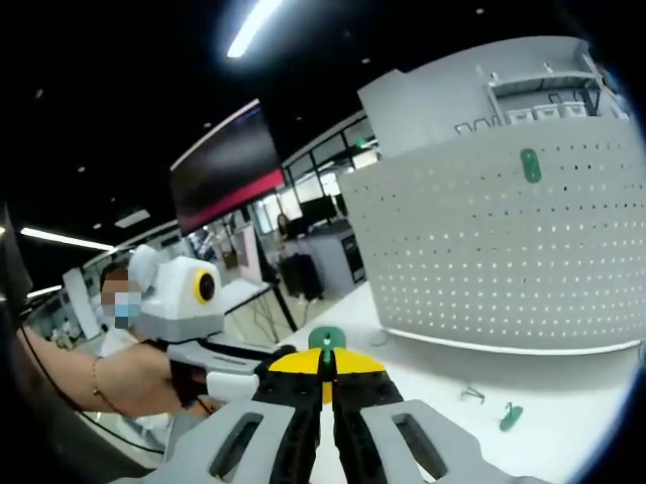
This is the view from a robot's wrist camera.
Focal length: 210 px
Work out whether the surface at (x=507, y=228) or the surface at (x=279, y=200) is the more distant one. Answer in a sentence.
For the surface at (x=507, y=228) versus the surface at (x=279, y=200), the deeper object is the surface at (x=279, y=200).
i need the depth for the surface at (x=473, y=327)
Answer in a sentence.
The surface at (x=473, y=327) has a depth from the camera of 303 millimetres.
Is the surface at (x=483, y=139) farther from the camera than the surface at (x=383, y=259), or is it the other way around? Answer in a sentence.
Checking the surface at (x=483, y=139) against the surface at (x=383, y=259), the farther from the camera turns out to be the surface at (x=383, y=259).
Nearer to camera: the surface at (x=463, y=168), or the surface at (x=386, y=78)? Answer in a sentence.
The nearer to the camera, of the surface at (x=463, y=168) and the surface at (x=386, y=78), is the surface at (x=463, y=168).
